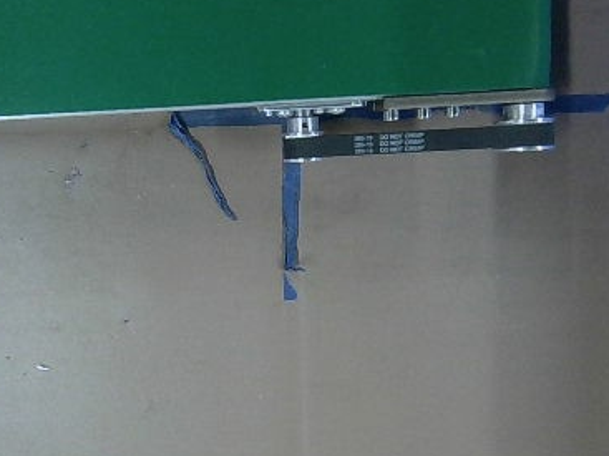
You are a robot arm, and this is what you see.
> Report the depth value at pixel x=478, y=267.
About 443 millimetres
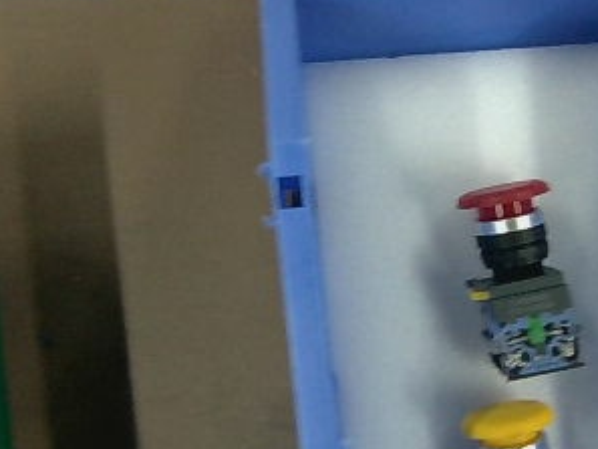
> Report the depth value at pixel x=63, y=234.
About 464 millimetres
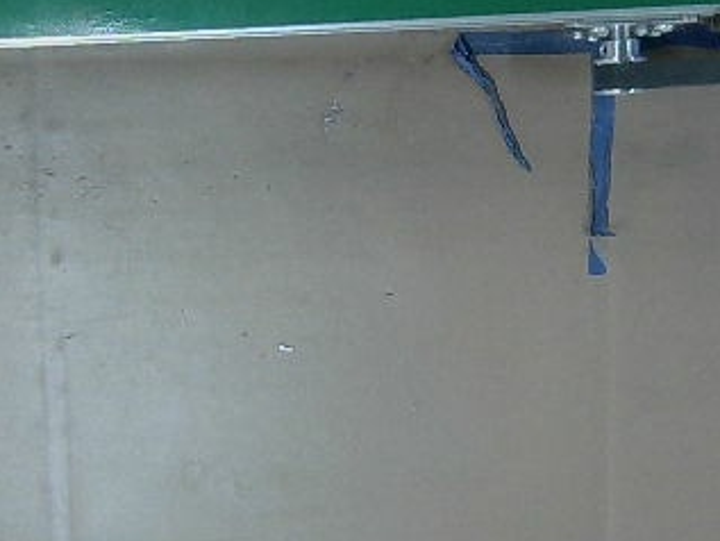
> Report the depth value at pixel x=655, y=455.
About 468 millimetres
